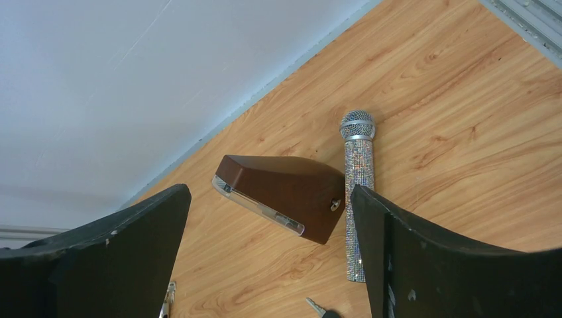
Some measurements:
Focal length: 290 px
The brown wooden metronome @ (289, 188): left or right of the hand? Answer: Right
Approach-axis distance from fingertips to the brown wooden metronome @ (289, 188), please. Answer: About 10.5 cm
